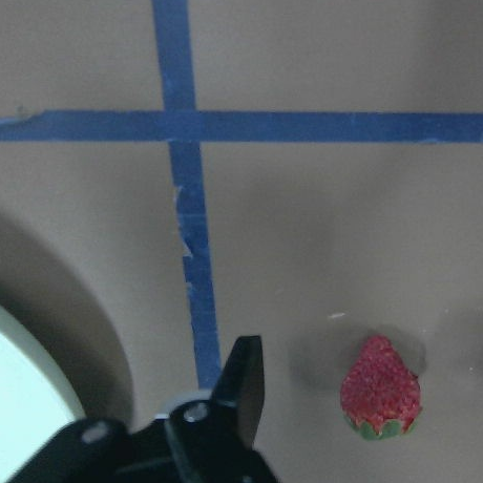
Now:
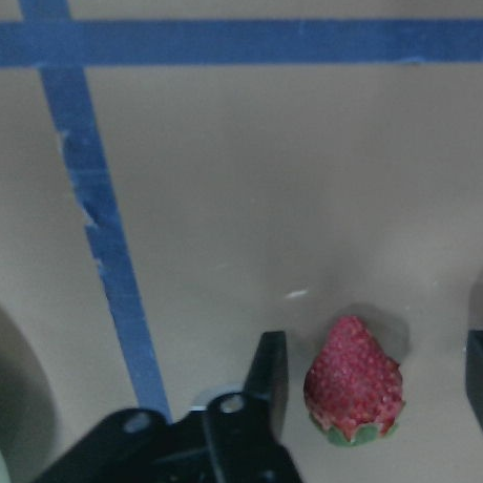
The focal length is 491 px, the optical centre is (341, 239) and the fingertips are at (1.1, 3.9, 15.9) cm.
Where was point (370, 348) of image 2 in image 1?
[394, 360]
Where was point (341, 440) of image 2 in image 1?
[371, 433]
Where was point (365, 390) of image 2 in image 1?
[391, 392]
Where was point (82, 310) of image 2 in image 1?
[170, 323]
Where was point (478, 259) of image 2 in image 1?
[481, 292]
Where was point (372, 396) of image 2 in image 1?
[396, 397]
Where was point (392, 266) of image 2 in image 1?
[412, 295]
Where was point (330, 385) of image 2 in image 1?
[362, 388]
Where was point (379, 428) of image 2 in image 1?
[401, 425]
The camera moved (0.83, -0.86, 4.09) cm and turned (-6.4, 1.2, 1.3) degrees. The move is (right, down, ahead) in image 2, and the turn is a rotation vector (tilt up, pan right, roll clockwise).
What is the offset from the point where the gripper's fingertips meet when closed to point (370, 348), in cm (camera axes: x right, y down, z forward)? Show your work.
In image 1: (394, 360)
Lens distortion: small
Without the rotation = (394, 360) rotated by (6.4, -1.2, -1.3) degrees = (385, 302)
Parallax in y = 302 - 348 = -46 px
Pixels from centre = 302 - 239 = 63 px
Depth = (focal length * move down - pixels from centre * move ahead) / parallax = (491 * (-0.86) - 63 * 4.09) / (-46) = (-422.26 - 257.67) / (-46) = -679.93 / (-46) = 14.8 cm
Right of the camera = (x - centre x) * depth / focal length = (370 - 341) * 14.8 / 491 = 0.9 cm
Down from the camera = (y - centre y) * depth / focal length = (348 - 239) * 14.8 / 491 = 3.3 cm
From the fingertips = (right, down, depth) - fingertips = (0.9, 3.3, 14.8) - (1.1, 3.9, 15.9) = (-0.2, -0.6, -1.1) cm
Between the fingers? yes
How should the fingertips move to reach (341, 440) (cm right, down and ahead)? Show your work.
In image 1: (371, 433)
Lens distortion: small
Without the rotation = (371, 433) rotated by (6.4, -1.2, -1.3) degrees = (363, 371)
Parallax in y = 371 - 440 = -69 px
Pixels from centre = 371 - 239 = 132 px
Depth = (focal length * move down - pixels from centre * move ahead) / parallax = (491 * (-0.86) - 132 * 4.09) / (-69) = (-422.26 - 539.88) / (-69) = -962.14 / (-69) = 13.9 cm
Right of the camera = (x - centre x) * depth / focal length = (341 - 341) * 13.9 / 491 = 0.0 cm
Down from the camera = (y - centre y) * depth / focal length = (440 - 239) * 13.9 / 491 = 5.7 cm
From the fingertips = (right, down, depth) - fingertips = (0.0, 5.7, 13.9) - (1.1, 3.9, 15.9) = (-1.1, 1.8, -2.0) cm
Between the fingers? maybe
